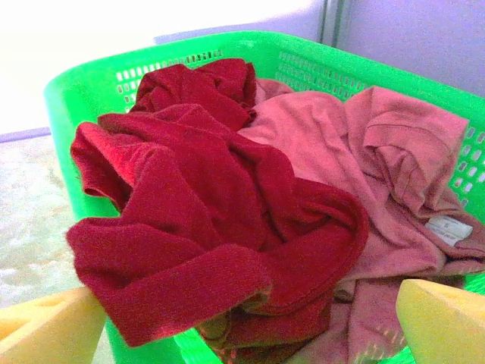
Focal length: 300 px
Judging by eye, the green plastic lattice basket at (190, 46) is 29 cm from the camera.
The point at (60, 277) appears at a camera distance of 22 cm.
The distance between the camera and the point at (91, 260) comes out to 8 cm.
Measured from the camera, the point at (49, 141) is 37 cm away.
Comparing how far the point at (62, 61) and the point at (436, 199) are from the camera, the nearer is the point at (436, 199).
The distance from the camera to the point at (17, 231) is 26 cm.
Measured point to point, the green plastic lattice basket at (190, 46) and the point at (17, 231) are 23 cm apart.
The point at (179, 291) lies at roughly 8 cm from the camera.
